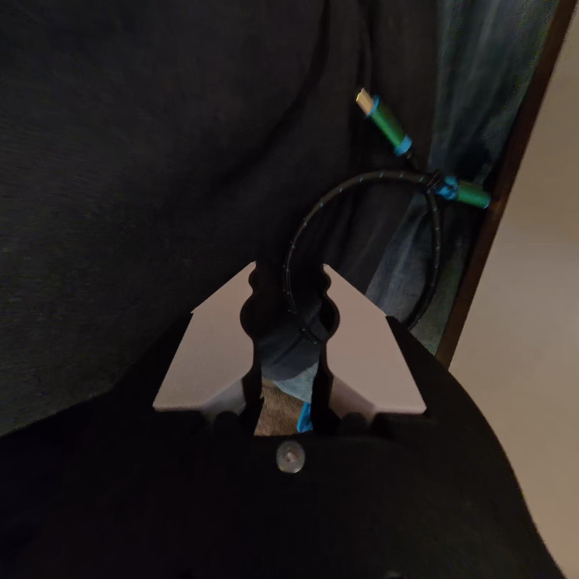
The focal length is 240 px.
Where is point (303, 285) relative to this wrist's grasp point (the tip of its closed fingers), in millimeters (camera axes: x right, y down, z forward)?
(9, 12, 15)

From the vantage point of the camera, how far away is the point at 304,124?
128 millimetres

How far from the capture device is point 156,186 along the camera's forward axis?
0.096 metres

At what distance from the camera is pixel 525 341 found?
0.143m

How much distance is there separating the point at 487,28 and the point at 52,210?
0.877 ft

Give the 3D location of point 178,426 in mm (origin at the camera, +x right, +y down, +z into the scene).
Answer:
(-26, 33, 58)

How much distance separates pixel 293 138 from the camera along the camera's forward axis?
12.7 cm

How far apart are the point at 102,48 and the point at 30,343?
0.102 m

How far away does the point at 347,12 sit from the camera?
13.1cm

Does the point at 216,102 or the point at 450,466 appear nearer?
the point at 450,466

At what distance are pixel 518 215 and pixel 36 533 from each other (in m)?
0.355

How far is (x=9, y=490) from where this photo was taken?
159mm

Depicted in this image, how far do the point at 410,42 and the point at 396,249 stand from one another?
12.6 cm

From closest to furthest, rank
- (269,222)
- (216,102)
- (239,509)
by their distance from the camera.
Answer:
(239,509) → (216,102) → (269,222)

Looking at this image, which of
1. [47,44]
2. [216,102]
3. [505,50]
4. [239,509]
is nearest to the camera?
[239,509]

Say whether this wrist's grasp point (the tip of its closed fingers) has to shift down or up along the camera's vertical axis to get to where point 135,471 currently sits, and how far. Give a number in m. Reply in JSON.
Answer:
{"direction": "down", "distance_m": 0.052}

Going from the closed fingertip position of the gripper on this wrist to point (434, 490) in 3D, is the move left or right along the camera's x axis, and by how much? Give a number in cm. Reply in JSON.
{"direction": "right", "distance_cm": 2.6}

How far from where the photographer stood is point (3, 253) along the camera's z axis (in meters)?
0.076

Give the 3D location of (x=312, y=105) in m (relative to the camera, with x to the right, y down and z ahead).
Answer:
(0.012, -0.098, 0.129)

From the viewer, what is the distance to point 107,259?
94 mm

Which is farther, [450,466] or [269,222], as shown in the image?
[269,222]

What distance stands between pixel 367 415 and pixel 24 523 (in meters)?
0.237

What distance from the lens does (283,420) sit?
37.73 inches

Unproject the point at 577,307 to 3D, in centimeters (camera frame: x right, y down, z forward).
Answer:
(16.0, 1.0, 13.5)

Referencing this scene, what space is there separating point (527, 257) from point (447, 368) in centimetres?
8.0

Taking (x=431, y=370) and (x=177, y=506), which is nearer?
(x=177, y=506)

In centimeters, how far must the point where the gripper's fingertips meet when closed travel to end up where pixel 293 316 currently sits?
3.7
